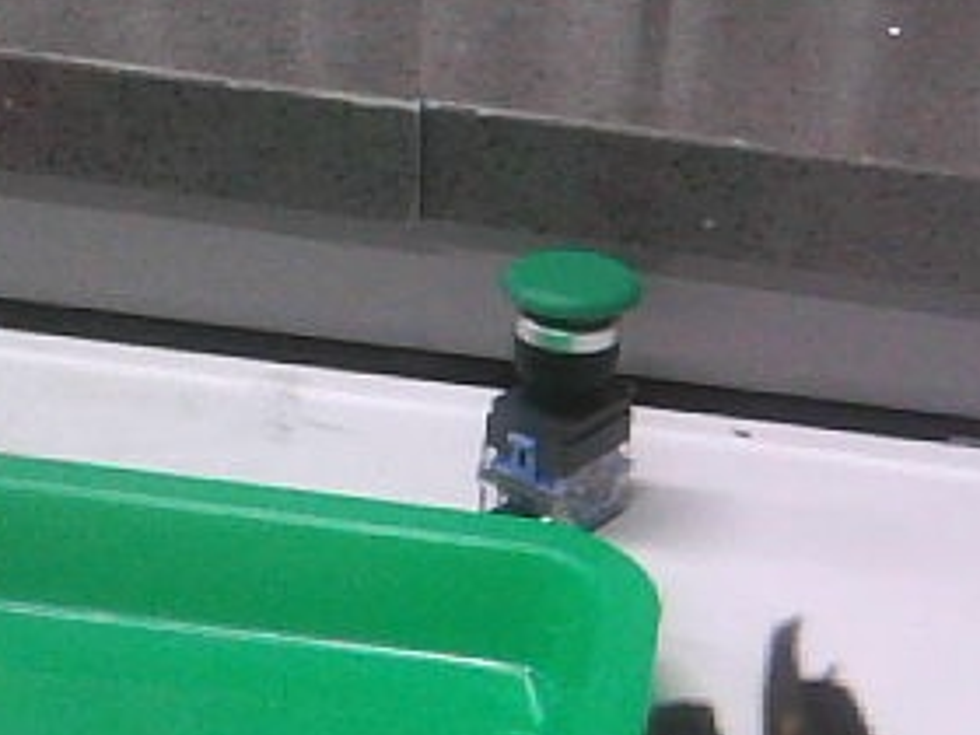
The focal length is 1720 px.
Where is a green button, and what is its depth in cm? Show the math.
Location: (561, 285)
Edges: (505, 287), (642, 287)
Apparent span = 642 - 505 = 137 px
True span ≈ 3.7 cm
Distance from the camera = focal length × true span / apparent span = 1720 × 3.7 / 137 = 46.5 cm
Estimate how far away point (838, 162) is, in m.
0.520
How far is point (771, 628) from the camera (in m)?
0.461
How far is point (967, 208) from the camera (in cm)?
52.4
